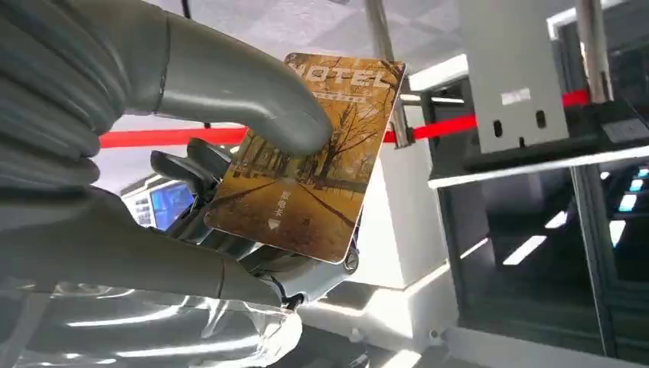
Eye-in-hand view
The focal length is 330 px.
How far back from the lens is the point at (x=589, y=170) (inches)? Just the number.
108.4
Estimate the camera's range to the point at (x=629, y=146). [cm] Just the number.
74.0
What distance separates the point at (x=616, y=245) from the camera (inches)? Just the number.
110.7
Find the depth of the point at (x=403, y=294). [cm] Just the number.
313.8
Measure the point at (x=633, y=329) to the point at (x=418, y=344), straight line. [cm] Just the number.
177.3
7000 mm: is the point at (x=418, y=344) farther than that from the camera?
no
